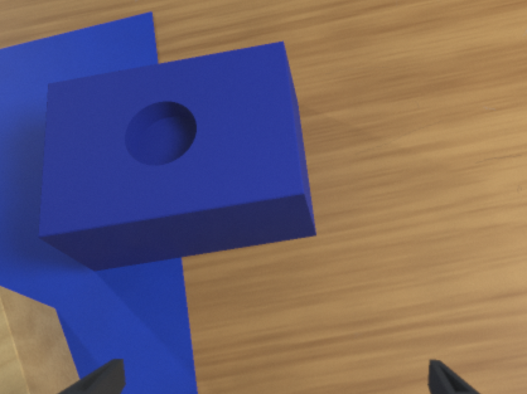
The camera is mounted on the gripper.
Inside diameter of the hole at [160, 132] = 30 mm
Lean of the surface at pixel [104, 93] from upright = 90 deg
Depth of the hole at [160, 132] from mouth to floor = 11 mm
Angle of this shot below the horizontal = 62 deg
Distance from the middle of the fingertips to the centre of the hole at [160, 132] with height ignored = 113 mm
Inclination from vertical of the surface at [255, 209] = 0 deg
